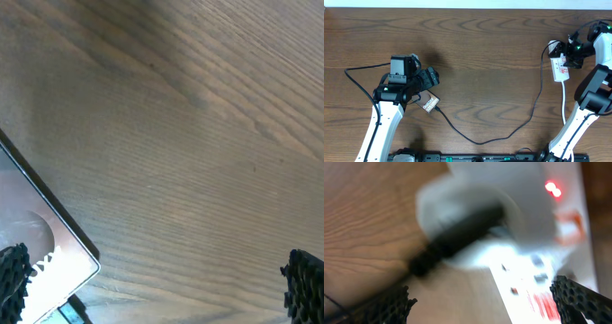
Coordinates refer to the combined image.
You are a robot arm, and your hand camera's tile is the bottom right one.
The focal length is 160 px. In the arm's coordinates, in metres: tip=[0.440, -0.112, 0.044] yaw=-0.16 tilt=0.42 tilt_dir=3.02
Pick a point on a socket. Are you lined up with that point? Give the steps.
Socket: pixel (540, 279)
Going straight down, the gripper lands at: (491, 267)
Gap right in the picture ~ 0.036 m
Gap up in the picture ~ 0.001 m
Picture right, in the arm's axes = (cos(yaw), sin(yaw)) = (cos(-0.16), sin(-0.16)) = (0.987, -0.159)
Picture up, in the arm's axes = (-sin(yaw), cos(yaw)) = (0.159, 0.987)
Move = gap right * picture right + gap up * picture up = 0.036 * (0.987, -0.159) + 0.001 * (0.159, 0.987) = (0.036, -0.005) m
Target = tip + move = (0.440, -0.112) + (0.036, -0.005) = (0.476, -0.117) m
Length of the move = sqrt(0.036**2 + (-0.005)**2) = 0.036 m
Lined up (within 0.02 m)? 0.036 >= 0.02, so no
